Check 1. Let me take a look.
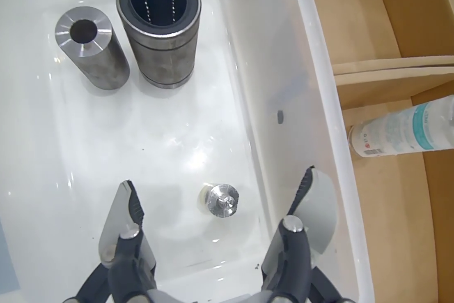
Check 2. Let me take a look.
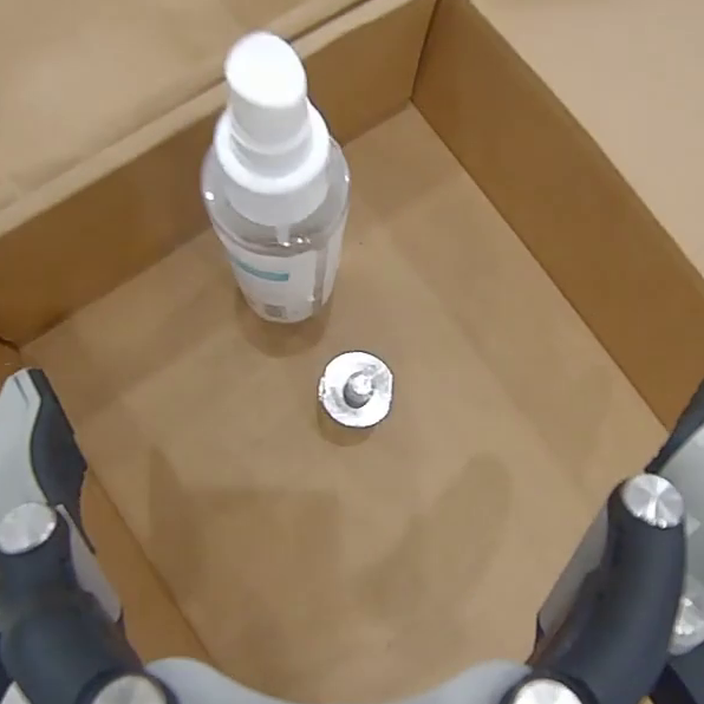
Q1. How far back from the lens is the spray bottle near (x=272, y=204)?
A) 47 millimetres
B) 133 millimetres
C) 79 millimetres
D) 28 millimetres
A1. B)

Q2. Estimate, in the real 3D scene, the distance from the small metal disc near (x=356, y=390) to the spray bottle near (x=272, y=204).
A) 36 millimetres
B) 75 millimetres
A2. B)

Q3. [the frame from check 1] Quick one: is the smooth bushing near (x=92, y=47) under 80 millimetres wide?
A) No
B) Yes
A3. B)

